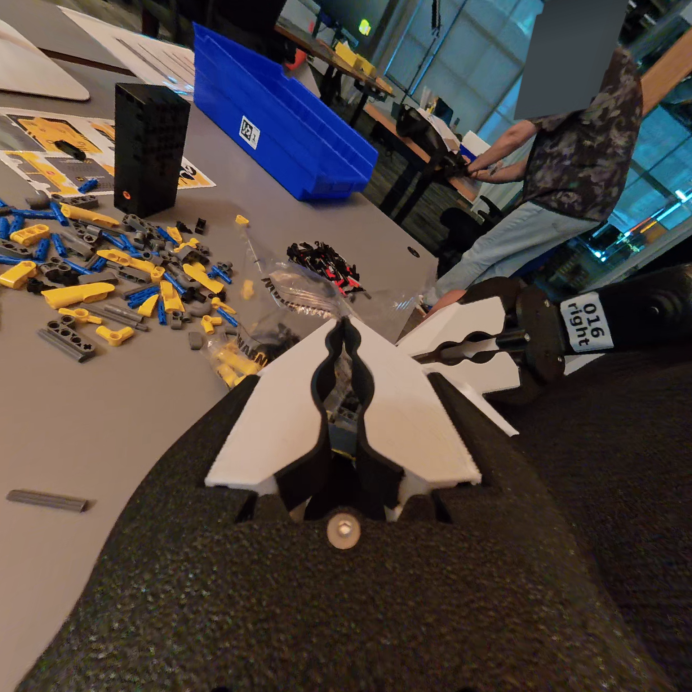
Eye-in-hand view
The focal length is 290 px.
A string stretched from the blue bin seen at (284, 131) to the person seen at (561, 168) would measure 1.46 meters.
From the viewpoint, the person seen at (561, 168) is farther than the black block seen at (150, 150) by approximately 1.07 meters.
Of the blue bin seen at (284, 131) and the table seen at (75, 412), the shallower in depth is the table.
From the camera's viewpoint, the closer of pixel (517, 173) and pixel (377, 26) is pixel (517, 173).
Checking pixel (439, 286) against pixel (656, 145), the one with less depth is pixel (439, 286).
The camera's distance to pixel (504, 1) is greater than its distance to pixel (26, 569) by 4.49 meters.
